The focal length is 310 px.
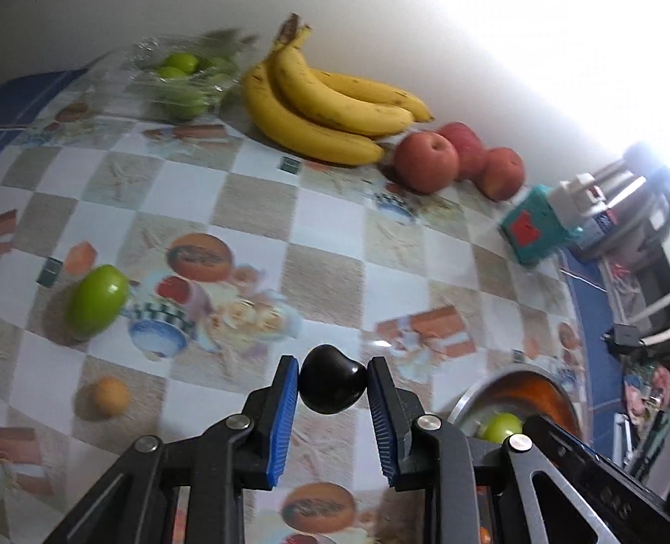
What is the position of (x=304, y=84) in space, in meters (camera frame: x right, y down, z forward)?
(-0.029, -0.187, 0.264)

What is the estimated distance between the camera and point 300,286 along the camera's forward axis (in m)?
0.238

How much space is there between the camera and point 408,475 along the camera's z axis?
63 millimetres

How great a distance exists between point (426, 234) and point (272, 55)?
0.846ft

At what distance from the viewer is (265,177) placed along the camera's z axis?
0.275 m

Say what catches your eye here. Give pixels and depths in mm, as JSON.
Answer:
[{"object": "green fruit", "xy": [96, 301], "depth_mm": 149}, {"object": "small orange-brown fruit", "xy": [108, 396], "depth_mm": 136}, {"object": "dark cherry", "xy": [331, 386], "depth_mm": 121}]

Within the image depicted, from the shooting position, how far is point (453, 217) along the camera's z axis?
343mm

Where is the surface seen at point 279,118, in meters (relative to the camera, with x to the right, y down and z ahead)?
(-0.056, -0.156, 0.280)

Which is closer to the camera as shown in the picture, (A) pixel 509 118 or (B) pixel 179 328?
(B) pixel 179 328

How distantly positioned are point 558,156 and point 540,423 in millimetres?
480

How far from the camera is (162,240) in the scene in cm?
21.5

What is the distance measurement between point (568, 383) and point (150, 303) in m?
0.465

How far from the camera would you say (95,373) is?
15.4cm

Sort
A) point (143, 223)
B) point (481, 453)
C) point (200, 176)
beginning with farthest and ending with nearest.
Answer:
point (200, 176) → point (143, 223) → point (481, 453)

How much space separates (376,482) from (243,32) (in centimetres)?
51.2

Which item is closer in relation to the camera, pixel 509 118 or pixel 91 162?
pixel 91 162

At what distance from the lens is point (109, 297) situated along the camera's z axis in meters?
0.156

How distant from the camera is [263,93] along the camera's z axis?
27.3 centimetres
